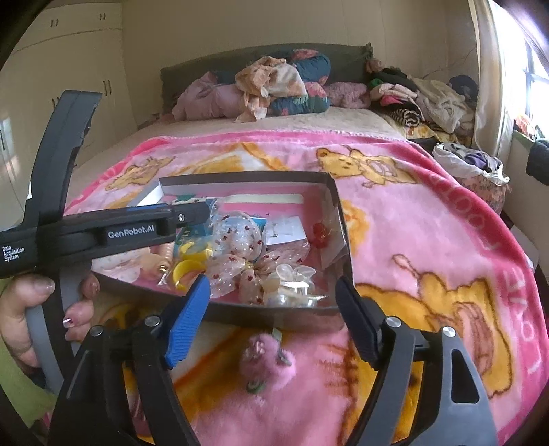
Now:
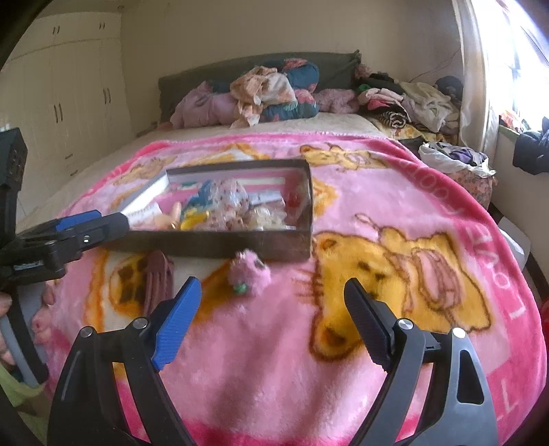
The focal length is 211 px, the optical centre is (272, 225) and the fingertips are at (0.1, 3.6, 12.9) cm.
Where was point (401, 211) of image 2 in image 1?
[440, 248]
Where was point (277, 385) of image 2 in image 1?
out of view
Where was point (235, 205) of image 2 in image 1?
[244, 249]
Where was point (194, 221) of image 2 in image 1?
[191, 266]
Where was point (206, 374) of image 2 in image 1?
out of view
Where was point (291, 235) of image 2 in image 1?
[322, 313]
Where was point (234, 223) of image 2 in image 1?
[244, 280]
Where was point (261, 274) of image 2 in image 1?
[284, 373]
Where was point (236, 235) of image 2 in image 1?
[247, 310]
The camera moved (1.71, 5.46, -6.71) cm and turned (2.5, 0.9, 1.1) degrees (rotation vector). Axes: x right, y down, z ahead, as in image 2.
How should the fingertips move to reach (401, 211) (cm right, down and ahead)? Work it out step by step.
Same point in image 1: (440, 248)
Lens distortion: too large to triangulate
Estimated depth: about 27.1 cm
Right of the camera: about 19.2 cm
Down from the camera: about -2.0 cm
Offset = (right, down, depth) - fingertips = (19.2, -2.0, 27.1) - (0.1, 3.6, 12.9) = (19.1, -5.6, 14.2) cm
Between the fingers? no
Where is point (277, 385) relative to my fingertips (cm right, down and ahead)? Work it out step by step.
Same point in image 1: out of view, so can't triangulate
Estimated depth: about 11.5 cm
Right of the camera: about 0.3 cm
Down from the camera: about 11.1 cm
Offset = (right, down, depth) - fingertips = (0.3, 11.1, 11.5) - (0.1, 3.6, 12.9) = (0.2, 7.5, -1.4) cm
Between the fingers? no
